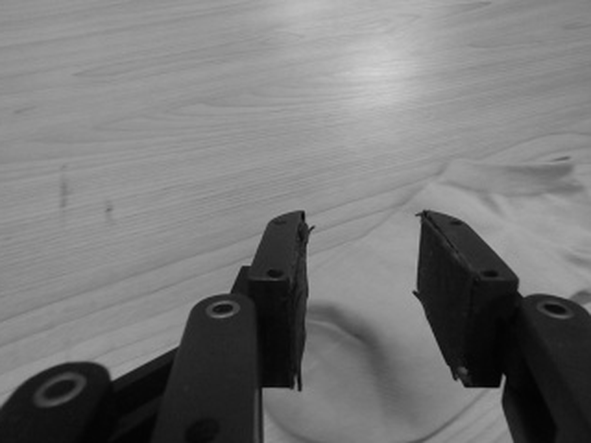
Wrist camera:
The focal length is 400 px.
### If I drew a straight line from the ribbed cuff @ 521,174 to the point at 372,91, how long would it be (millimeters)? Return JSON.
{"value_mm": 108}

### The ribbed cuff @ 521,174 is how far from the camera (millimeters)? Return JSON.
{"value_mm": 196}

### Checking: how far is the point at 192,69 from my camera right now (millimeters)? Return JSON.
{"value_mm": 268}

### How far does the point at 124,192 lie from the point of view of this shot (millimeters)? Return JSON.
{"value_mm": 209}

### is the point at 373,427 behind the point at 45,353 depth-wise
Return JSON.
{"value": false}

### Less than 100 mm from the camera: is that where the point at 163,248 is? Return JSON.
{"value": false}

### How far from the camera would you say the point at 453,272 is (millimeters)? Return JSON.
{"value_mm": 81}

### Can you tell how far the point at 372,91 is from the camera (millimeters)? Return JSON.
{"value_mm": 257}

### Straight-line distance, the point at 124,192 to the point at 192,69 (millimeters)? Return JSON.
{"value_mm": 106}

